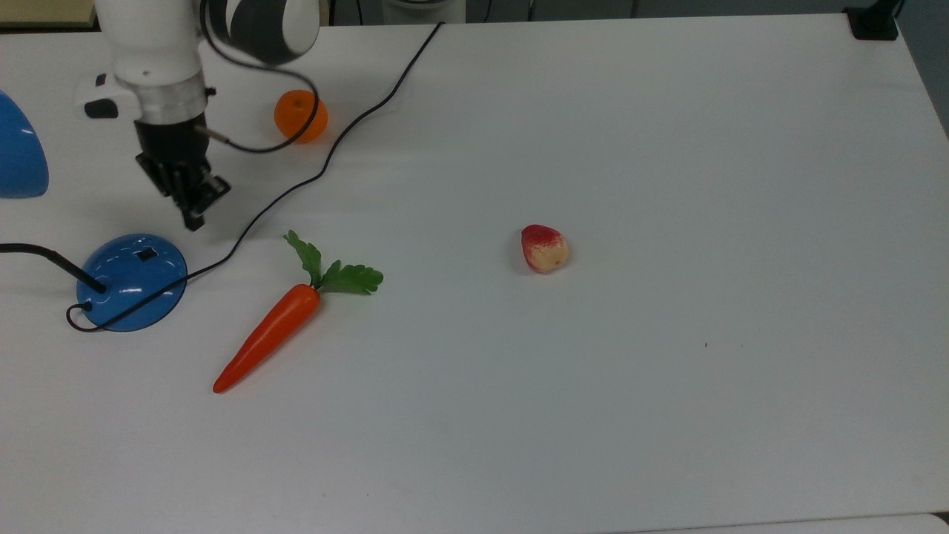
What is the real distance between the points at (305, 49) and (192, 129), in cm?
15.9
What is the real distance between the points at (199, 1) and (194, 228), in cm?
29.4
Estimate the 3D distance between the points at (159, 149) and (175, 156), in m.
0.018
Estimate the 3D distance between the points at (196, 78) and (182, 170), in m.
0.126
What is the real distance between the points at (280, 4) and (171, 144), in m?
0.202
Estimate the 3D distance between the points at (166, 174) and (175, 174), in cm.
2.2
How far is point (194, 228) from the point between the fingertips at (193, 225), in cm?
1.2
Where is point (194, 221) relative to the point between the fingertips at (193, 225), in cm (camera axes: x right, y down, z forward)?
0.9, -0.4, -2.0
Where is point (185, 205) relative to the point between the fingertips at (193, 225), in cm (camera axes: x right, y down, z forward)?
0.9, -2.3, -4.5
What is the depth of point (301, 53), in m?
0.707
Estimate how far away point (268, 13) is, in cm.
65.4
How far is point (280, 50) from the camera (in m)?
0.685
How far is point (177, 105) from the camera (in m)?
0.692
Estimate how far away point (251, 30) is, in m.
0.661
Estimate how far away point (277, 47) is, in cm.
68.0
